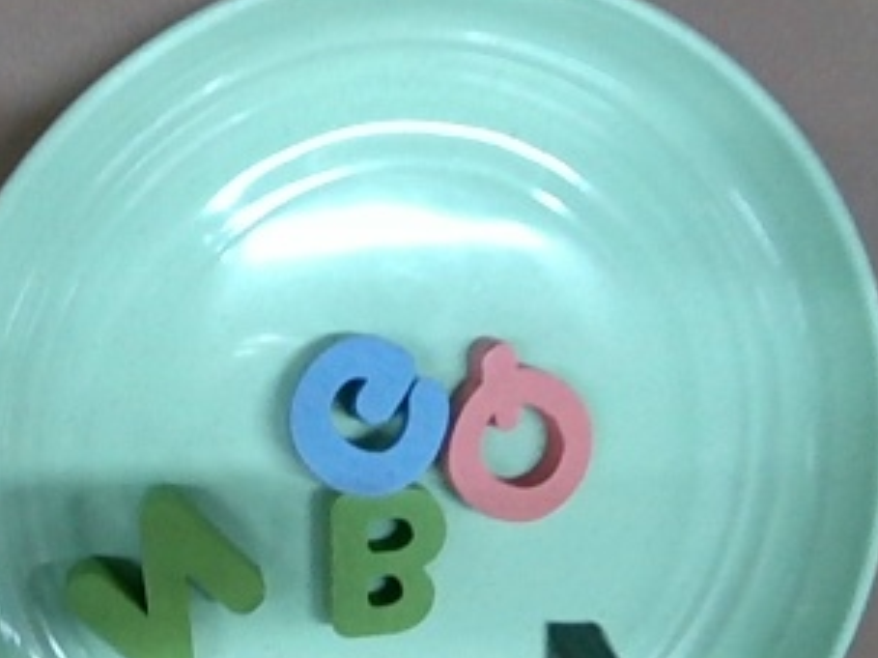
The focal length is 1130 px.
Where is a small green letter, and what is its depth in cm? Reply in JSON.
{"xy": [378, 566], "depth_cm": 22.5}
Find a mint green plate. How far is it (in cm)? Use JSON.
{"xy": [421, 152], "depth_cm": 22.5}
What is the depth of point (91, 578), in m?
0.21
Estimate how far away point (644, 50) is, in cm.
22.1
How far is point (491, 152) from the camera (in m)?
0.23
